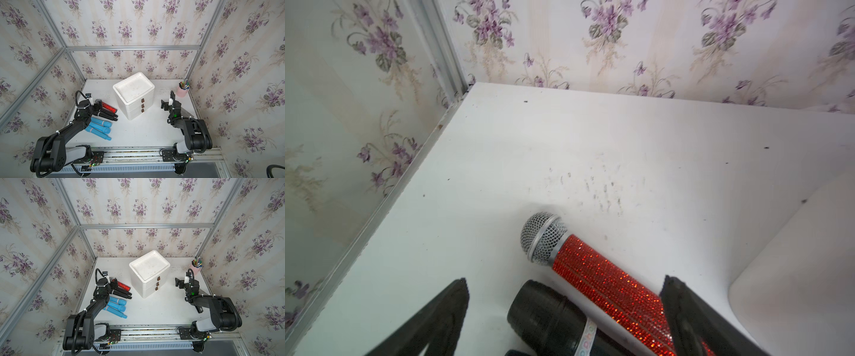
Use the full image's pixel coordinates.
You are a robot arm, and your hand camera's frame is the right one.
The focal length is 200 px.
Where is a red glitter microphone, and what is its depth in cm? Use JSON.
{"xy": [609, 286], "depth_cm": 17.7}
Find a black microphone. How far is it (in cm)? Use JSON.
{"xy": [547, 313], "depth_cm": 16.0}
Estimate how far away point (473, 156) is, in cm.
31.2
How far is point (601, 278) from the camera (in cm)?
17.9
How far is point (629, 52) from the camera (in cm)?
39.7
